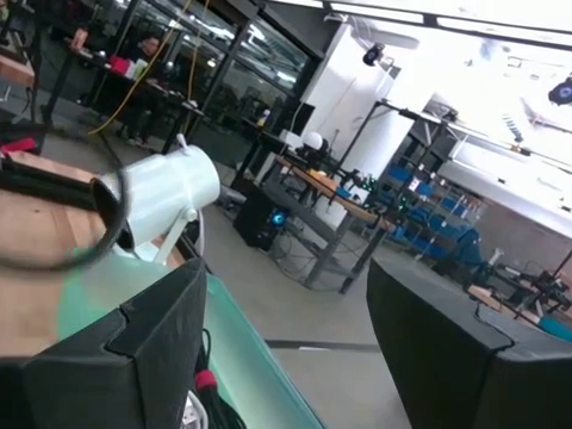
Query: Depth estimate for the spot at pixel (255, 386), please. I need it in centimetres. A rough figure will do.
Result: Maybe 40 cm.
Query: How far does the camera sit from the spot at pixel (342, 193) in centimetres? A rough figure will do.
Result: Roughly 357 cm from the viewpoint.
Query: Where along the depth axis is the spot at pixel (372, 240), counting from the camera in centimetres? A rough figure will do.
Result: 364 cm.
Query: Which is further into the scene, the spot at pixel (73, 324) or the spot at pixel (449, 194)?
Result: It would be the spot at pixel (449, 194).
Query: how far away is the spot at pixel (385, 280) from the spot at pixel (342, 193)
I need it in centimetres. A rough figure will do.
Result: The distance is about 351 cm.
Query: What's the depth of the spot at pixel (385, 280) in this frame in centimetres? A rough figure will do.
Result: It's 10 cm away.
